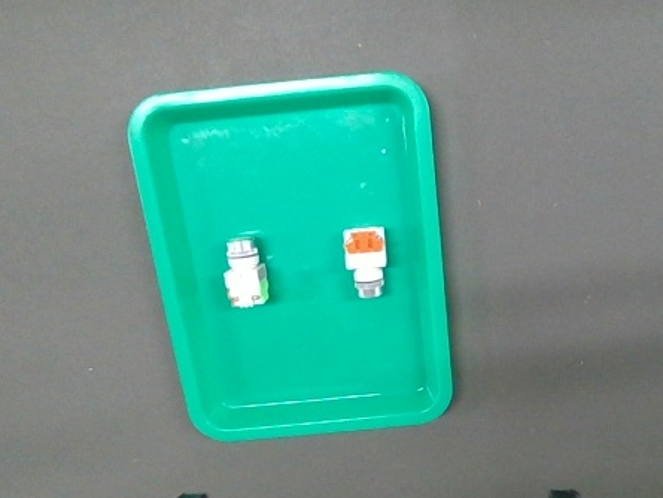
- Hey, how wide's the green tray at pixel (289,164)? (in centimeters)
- The width of the green tray at pixel (289,164) is 26 cm.
